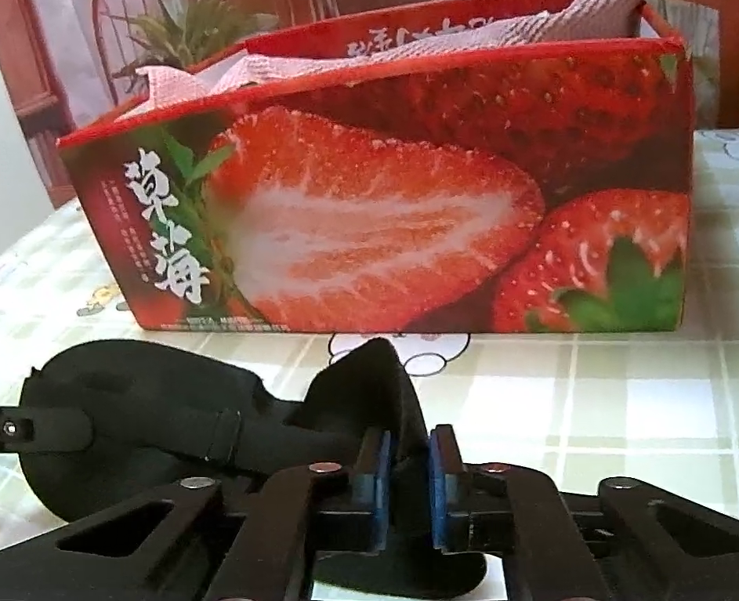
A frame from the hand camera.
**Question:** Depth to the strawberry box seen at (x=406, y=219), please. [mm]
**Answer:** About 248 millimetres

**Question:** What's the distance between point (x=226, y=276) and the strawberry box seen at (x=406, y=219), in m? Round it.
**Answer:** About 0.11 metres

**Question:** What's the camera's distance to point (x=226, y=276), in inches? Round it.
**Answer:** About 12 inches

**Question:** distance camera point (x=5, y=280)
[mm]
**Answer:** About 499 millimetres

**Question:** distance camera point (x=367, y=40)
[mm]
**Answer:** About 424 millimetres

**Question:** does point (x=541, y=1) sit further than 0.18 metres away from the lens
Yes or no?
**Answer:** Yes

